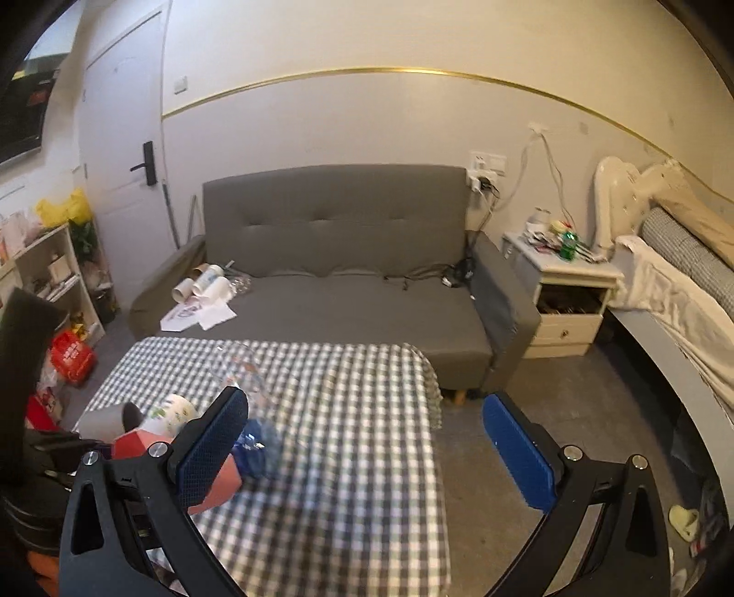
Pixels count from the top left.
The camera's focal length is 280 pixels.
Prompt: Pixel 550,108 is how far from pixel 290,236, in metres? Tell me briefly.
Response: Straight line: 1.346 m.

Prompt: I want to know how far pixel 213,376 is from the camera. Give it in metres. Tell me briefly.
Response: 0.408 m from the camera.

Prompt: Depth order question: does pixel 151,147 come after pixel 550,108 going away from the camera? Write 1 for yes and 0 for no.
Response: 1

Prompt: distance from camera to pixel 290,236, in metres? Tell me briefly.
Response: I'd say 1.131 m.

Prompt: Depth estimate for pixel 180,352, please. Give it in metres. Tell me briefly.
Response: Close to 0.454 m.

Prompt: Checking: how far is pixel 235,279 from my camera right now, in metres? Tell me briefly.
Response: It's about 1.076 m away.

